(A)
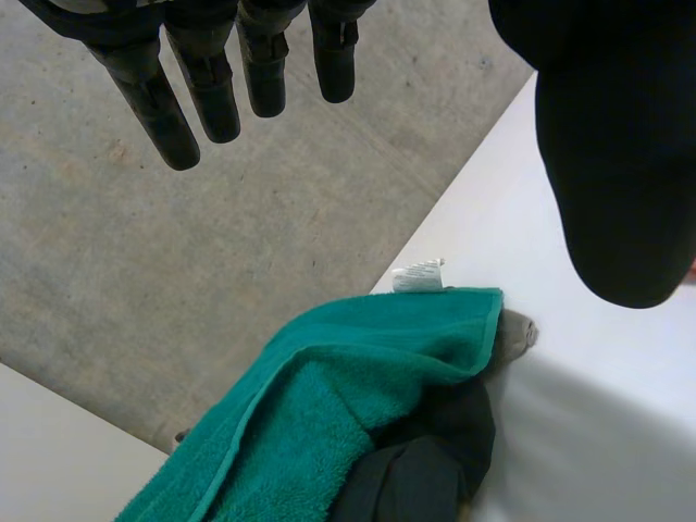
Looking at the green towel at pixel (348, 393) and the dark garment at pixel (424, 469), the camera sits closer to the dark garment.
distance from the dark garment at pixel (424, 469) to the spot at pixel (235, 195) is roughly 49.0 centimetres
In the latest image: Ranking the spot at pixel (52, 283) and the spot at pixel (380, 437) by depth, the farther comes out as the spot at pixel (52, 283).
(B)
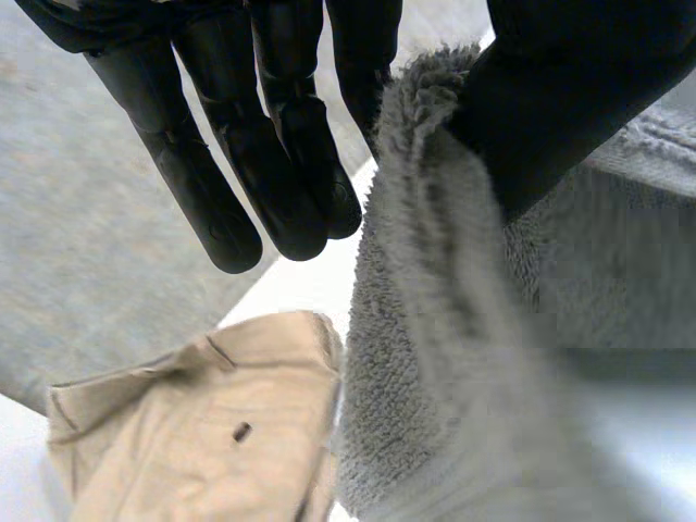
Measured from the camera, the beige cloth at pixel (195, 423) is 36.9 centimetres away.
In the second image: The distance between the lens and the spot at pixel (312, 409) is 31.4 centimetres.
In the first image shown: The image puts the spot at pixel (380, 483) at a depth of 22.2 centimetres.
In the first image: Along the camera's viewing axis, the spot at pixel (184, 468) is 25.6 centimetres out.
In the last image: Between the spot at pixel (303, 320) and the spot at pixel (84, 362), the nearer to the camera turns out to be the spot at pixel (303, 320).
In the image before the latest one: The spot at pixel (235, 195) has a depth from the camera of 62.0 centimetres.
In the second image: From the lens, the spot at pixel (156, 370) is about 41.1 centimetres away.
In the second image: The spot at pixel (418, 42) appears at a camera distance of 70.4 centimetres.
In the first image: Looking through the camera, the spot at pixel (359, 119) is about 64.9 centimetres away.
